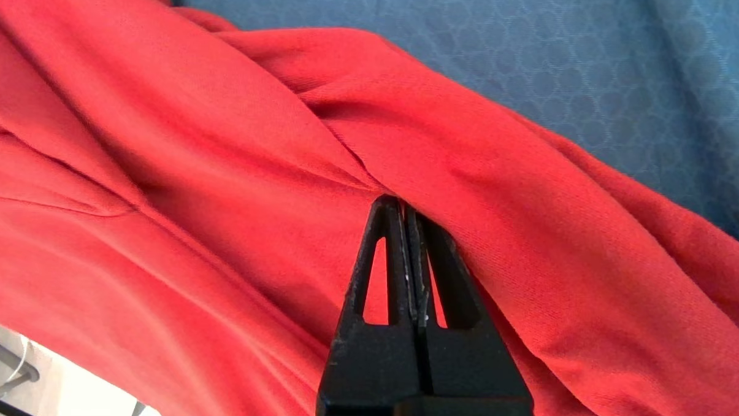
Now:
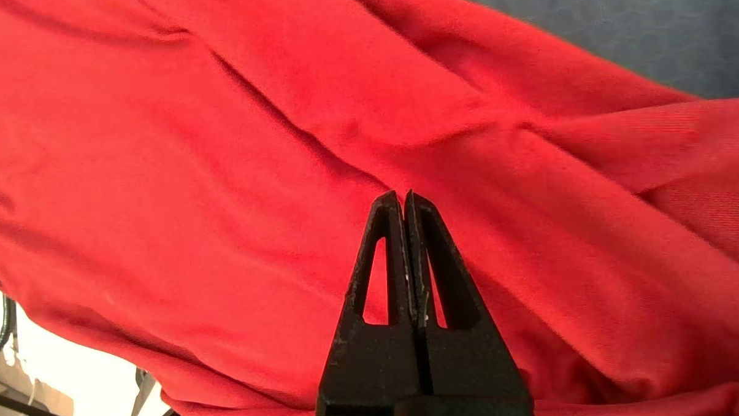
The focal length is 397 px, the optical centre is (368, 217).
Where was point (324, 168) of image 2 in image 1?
[552, 402]
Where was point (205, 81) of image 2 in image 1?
hidden
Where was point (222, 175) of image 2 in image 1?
hidden
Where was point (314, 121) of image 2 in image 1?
[566, 366]
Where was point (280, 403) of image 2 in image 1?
out of view
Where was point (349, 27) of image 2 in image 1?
[649, 281]
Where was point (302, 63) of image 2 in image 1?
[564, 296]
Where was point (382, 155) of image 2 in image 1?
out of view
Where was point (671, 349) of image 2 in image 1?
out of view
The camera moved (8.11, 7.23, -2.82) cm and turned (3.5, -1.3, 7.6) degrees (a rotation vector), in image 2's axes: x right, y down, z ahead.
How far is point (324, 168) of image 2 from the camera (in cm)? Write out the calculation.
Same point in image 1: (552, 402)
Lens distortion: small
Corrected for the turn = (552, 402) rotated by (-3.5, 1.3, -7.6) degrees = (594, 407)
Parallax in x = 594 - 324 = 270 px
Pixels from centre = 594 - 368 = 226 px
Depth = (focal length * move right - pixels from centre * move ahead) / parallax = (397 * 8.11 - 226 * (-2.82)) / 270 = (3219.67 - (-637.32)) / 270 = 3856.99 / 270 = 14.3 cm
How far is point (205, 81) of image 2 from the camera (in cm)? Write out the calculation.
Same point in image 1: hidden, so can't triangulate
Depth ~ 15.1 cm
